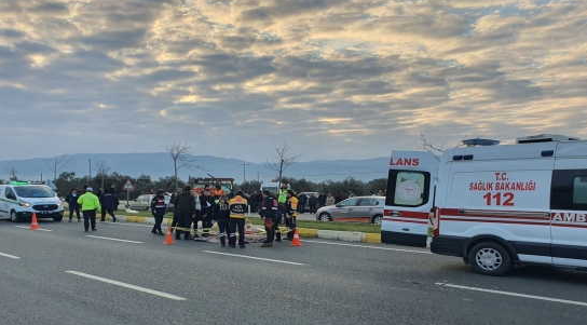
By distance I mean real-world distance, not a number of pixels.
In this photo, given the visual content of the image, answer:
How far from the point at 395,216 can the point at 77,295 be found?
631 centimetres

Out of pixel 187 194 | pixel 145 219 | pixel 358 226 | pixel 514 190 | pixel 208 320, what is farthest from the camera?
pixel 145 219

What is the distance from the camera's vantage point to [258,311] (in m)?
6.38

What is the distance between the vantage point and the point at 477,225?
9272 millimetres

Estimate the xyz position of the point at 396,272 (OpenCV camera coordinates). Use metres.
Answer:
(1.97, 2.11, 9.39)

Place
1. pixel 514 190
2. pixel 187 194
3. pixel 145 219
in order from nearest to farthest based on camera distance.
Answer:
1. pixel 514 190
2. pixel 187 194
3. pixel 145 219

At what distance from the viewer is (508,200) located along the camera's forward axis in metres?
9.01

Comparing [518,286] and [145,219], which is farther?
[145,219]

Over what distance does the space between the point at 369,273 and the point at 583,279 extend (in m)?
3.82

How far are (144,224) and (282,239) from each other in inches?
334

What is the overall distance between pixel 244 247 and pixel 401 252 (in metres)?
4.12

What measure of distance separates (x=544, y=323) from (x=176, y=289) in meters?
5.17

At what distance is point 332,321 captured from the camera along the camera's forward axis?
5.96 metres

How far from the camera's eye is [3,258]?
35.4ft

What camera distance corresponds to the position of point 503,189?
9.06m

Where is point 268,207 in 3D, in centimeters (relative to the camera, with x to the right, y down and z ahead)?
(-71, 126, 1354)

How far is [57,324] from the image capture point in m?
5.73

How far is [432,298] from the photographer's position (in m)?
7.24

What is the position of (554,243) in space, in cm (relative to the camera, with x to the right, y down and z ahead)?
(448, 140, 853)

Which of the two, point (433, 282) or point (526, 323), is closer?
point (526, 323)

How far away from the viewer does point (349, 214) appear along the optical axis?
73.2 ft

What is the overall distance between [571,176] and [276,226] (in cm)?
818

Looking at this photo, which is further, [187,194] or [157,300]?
[187,194]
